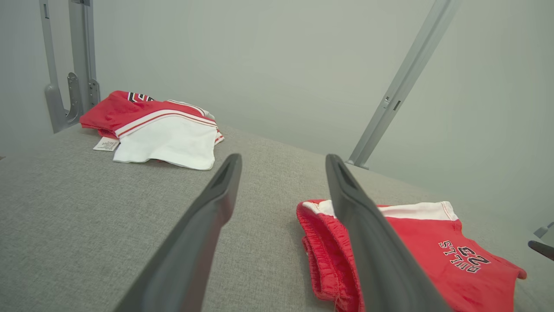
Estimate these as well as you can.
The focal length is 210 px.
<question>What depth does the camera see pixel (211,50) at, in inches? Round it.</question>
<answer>about 26 inches</answer>
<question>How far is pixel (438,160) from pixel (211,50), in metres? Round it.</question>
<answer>about 0.90 metres</answer>
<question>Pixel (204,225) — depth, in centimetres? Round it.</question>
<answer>about 7 centimetres</answer>
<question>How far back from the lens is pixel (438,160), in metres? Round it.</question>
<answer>about 0.79 metres</answer>
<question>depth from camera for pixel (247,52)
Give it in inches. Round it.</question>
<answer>about 26 inches</answer>
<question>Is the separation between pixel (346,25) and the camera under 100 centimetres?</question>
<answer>yes</answer>
